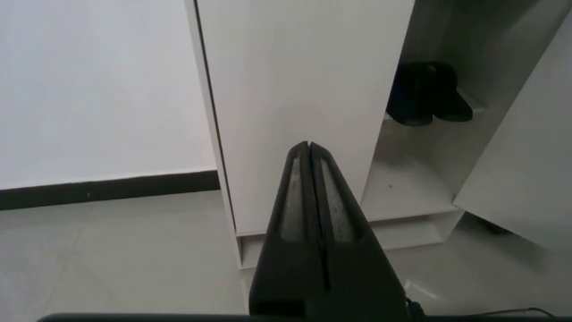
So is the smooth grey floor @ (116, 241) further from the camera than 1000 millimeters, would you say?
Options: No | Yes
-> No
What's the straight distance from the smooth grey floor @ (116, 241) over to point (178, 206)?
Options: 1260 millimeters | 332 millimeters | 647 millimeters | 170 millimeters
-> 170 millimeters
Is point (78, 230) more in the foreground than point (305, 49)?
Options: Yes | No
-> No
